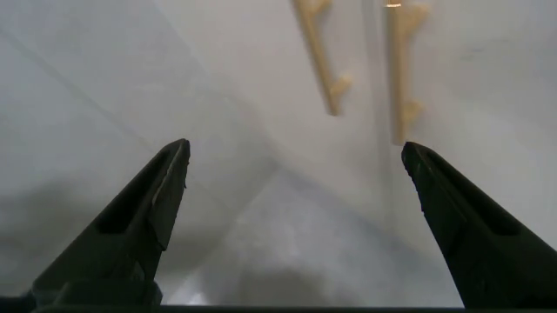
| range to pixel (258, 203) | 35.8 inches |
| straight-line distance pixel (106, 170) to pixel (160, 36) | 10.8 inches |
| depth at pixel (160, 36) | 19.1 inches |
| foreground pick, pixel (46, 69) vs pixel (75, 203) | pixel (46, 69) |
